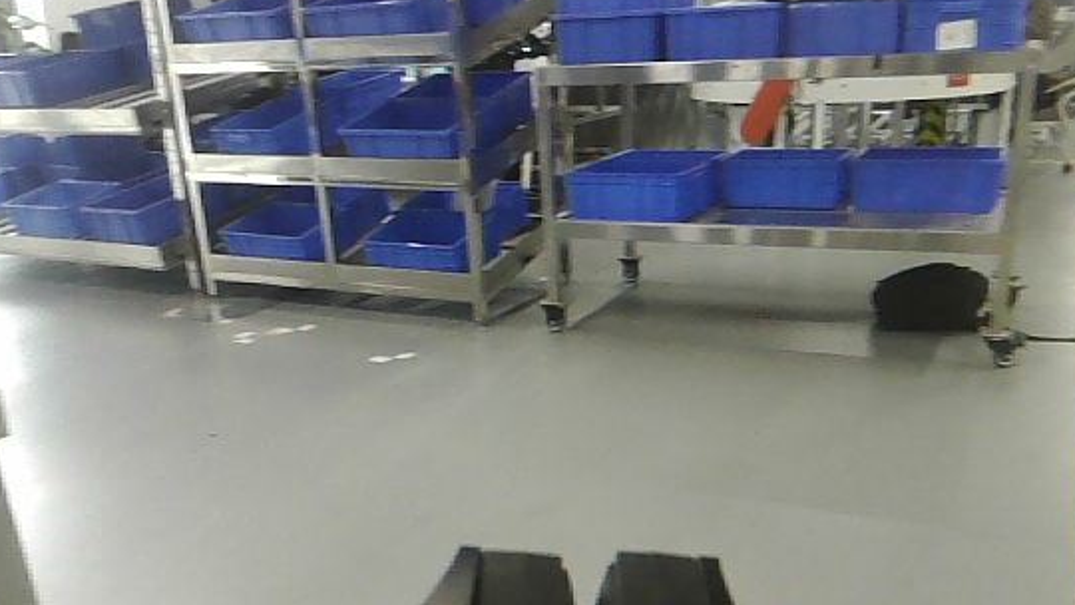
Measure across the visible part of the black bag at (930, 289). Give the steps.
Physical size ≈ 20.3 cm
Endpoints: (930, 265), (930, 331)
Apparent size = 331 - 265 = 66 px
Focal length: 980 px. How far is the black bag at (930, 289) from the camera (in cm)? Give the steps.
Distance from the camera = focal length * physical size / apparent size = 980 * 20.3 / 66 = 301.4 cm
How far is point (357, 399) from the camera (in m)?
2.76
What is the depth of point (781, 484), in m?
2.14
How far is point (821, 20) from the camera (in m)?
2.78
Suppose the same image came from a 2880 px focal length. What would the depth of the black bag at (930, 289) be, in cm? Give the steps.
Distance from the camera = focal length * physical size / apparent size = 2880 * 20.3 / 66 = 885.8 cm
